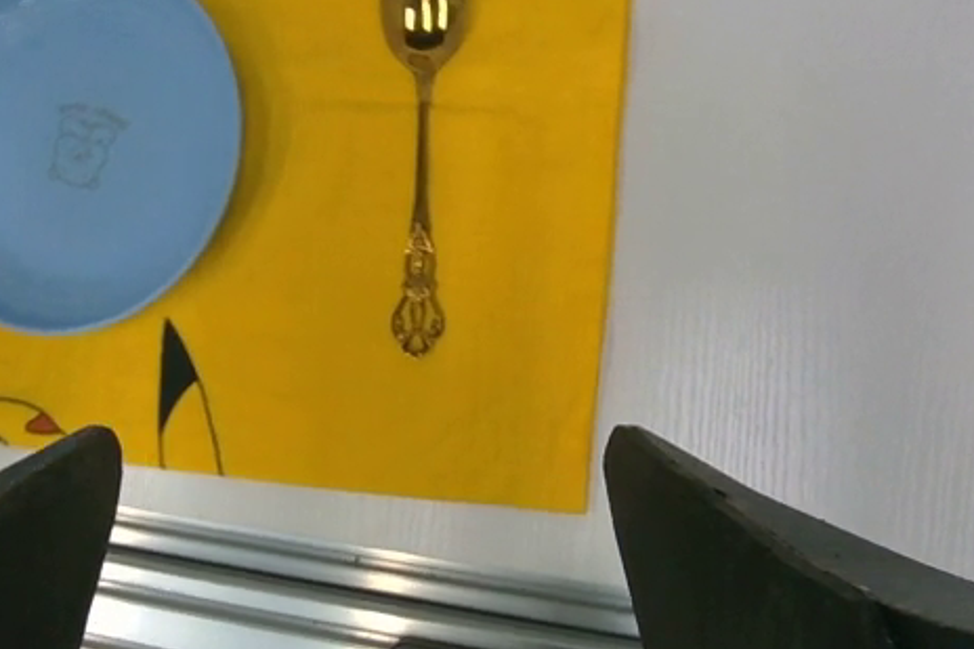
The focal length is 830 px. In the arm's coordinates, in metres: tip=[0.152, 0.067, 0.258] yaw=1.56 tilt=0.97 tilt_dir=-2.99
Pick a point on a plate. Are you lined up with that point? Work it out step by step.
Plate: at (70, 124)
Going straight down, the gripper lands at: (482, 408)
Error right in the image ≈ -0.220 m
Error up in the image ≈ 0.149 m
Image right, in the arm's axes = (cos(yaw), sin(yaw)) = (cos(1.56), sin(1.56)) = (0.011, 1.000)
Image up, in the arm's axes = (-sin(yaw), cos(yaw)) = (-1.000, 0.011)
Move = error right * image right + error up * image up = -0.220 * (0.011, 1.000) + 0.149 * (-1.000, 0.011) = (-0.151, -0.218) m
New position = tip + move = (0.152, 0.067) + (-0.151, -0.218) = (0.001, -0.151) m
Length of the move = sqrt((-0.151)^2 + (-0.218)^2) = 0.265 m
Lined up (within 0.02 m)? 0.265 >= 0.02, so no
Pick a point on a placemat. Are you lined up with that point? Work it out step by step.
Placemat: at (265, 370)
Going straight down, the gripper lands at: (482, 408)
Error right in the image ≈ -0.108 m
Error up in the image ≈ 0.018 m
Image right, in the arm's axes = (cos(yaw), sin(yaw)) = (cos(1.56), sin(1.56)) = (0.011, 1.000)
Image up, in the arm's axes = (-sin(yaw), cos(yaw)) = (-1.000, 0.011)
Move = error right * image right + error up * image up = -0.108 * (0.011, 1.000) + 0.018 * (-1.000, 0.011) = (-0.019, -0.108) m
New position = tip + move = (0.152, 0.067) + (-0.019, -0.108) = (0.133, -0.041) m
Length of the move = sqrt((-0.019)^2 + (-0.108)^2) = 0.110 m
Lined up (within 0.02 m)? 0.110 >= 0.02, so no
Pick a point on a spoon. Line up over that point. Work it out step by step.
Spoon: at (425, 24)
Going straight down, the gripper lands at: (482, 408)
Error right in the image ≈ -0.024 m
Error up in the image ≈ 0.179 m
Image right, in the arm's axes = (cos(yaw), sin(yaw)) = (cos(1.56), sin(1.56)) = (0.011, 1.000)
Image up, in the arm's axes = (-sin(yaw), cos(yaw)) = (-1.000, 0.011)
Move = error right * image right + error up * image up = -0.024 * (0.011, 1.000) + 0.179 * (-1.000, 0.011) = (-0.179, -0.022) m
New position = tip + move = (0.152, 0.067) + (-0.179, -0.022) = (-0.027, 0.045) m
Length of the move = sqrt((-0.179)^2 + (-0.022)^2) = 0.180 m
Lined up before moving (within 0.02 m)? 0.180 >= 0.02, so no
